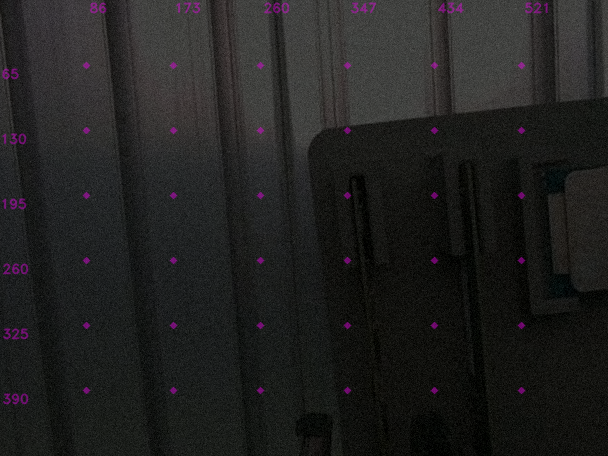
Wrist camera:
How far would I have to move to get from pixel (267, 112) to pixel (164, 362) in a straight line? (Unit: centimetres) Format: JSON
{"value_cm": 10.7}

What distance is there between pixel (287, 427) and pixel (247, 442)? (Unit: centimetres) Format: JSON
{"value_cm": 1.8}

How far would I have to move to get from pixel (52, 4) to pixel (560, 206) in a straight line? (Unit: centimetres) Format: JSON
{"value_cm": 20.3}

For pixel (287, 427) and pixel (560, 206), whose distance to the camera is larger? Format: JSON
{"value": "pixel (287, 427)"}

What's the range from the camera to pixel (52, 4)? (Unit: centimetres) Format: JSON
{"value_cm": 22.2}

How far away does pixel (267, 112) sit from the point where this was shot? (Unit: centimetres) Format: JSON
{"value_cm": 21.7}

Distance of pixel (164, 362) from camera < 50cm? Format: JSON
{"value": true}

